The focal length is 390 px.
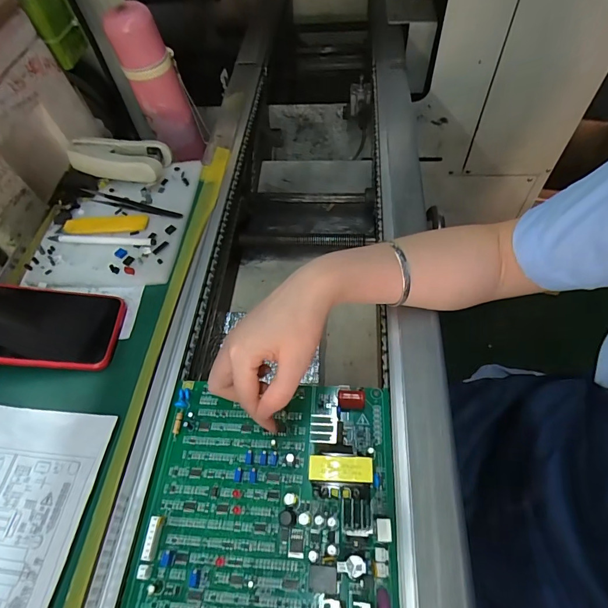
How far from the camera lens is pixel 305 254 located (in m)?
0.544

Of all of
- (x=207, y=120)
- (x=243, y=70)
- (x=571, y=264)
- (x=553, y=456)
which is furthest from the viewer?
(x=207, y=120)

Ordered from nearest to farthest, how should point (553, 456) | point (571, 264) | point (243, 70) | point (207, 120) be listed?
point (571, 264) < point (553, 456) < point (243, 70) < point (207, 120)

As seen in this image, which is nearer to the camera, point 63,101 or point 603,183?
point 603,183

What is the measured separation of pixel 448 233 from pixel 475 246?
2.6 cm

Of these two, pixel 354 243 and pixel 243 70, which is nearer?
pixel 354 243

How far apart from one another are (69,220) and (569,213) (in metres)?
0.492

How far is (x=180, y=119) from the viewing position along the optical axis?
55.0 centimetres

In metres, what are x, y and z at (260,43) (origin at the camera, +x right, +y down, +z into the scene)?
(-0.087, -0.523, 0.774)

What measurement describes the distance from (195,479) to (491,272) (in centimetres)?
30.5

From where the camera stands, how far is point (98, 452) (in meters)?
0.302

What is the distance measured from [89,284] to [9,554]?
0.239m

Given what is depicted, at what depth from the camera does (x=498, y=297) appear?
36.5 cm

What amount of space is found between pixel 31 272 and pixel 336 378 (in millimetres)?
351

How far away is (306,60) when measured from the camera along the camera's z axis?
845 millimetres

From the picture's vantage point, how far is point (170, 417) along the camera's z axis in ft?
1.088

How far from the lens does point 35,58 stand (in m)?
0.472

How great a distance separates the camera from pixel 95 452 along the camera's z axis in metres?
0.303

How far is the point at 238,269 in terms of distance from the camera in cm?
54.5

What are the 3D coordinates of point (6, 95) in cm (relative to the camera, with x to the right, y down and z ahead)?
(-33.5, -23.4, 43.3)

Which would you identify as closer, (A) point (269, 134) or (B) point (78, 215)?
(B) point (78, 215)

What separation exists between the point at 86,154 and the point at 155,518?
0.401m

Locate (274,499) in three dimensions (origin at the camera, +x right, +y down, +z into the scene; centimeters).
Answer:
(-2.3, 14.9, 29.5)
